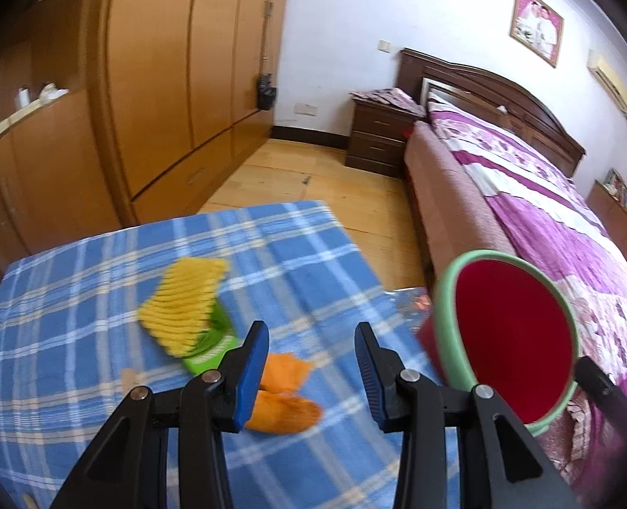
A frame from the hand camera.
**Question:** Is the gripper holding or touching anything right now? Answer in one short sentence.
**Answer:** The black jaws with blue inner tips look open, and nothing is held between them.

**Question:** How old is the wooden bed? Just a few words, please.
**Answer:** Can't tell from the photo.

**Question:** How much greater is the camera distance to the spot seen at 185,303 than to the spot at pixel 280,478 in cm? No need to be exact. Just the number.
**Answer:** 6

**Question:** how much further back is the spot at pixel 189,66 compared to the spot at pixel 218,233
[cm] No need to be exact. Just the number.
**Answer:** 39

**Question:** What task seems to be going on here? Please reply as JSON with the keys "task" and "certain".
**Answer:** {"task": "possibly picking up the soft items on the table and putting them in the bin", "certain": false}

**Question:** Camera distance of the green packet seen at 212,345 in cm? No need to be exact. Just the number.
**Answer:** 18

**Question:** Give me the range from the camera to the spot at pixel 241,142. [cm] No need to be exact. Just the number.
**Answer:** 143

